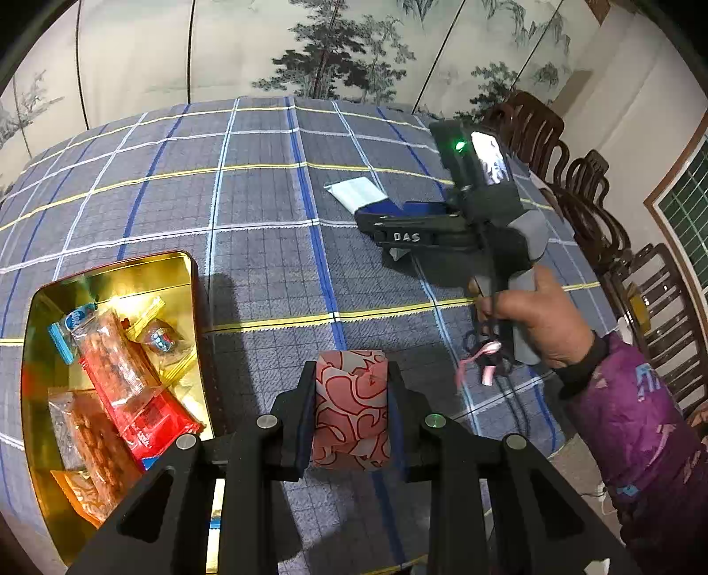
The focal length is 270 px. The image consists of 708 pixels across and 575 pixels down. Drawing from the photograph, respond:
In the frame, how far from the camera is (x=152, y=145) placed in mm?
291

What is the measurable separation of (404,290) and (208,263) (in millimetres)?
189

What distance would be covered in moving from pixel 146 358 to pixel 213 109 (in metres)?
0.474

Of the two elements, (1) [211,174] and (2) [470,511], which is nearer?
(2) [470,511]

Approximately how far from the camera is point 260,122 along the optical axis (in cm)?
37.0

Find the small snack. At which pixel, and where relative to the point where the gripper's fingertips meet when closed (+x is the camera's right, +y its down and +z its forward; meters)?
(351, 409), offset (0.000, 0.007, -0.032)

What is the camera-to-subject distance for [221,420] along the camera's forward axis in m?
0.165

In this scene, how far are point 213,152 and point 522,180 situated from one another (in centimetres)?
67.9

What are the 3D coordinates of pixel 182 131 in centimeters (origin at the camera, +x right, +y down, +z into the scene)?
(-28.2, -28.0, 32.0)

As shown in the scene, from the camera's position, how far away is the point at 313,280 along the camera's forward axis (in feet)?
0.798

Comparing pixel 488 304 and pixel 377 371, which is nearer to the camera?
pixel 377 371

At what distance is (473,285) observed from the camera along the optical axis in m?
0.234

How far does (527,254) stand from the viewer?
0.157 meters

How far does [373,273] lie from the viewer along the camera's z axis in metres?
0.265

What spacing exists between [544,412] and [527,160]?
1.589 meters

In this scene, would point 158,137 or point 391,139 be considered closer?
point 158,137

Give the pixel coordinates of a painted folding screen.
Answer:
(309, 48)

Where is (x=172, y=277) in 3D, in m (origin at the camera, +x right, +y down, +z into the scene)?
(-0.147, -0.019, 0.188)

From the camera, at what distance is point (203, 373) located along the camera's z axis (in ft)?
0.456

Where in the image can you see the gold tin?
(194,283)
